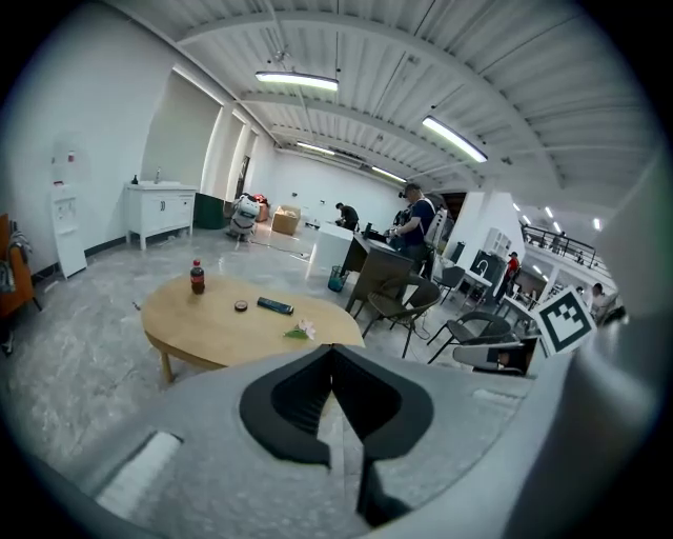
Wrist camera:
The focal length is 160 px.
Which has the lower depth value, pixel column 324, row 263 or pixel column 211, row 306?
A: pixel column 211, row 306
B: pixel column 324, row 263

A

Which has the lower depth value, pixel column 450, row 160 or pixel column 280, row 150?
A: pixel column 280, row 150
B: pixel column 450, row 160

B

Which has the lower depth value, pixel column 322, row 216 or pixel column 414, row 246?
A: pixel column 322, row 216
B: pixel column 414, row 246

B

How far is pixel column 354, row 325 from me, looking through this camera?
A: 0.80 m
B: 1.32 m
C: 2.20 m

A

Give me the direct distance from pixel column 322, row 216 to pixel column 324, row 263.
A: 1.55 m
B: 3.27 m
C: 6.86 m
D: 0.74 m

B

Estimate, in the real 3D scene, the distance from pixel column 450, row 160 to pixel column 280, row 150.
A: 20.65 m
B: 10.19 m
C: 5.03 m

C

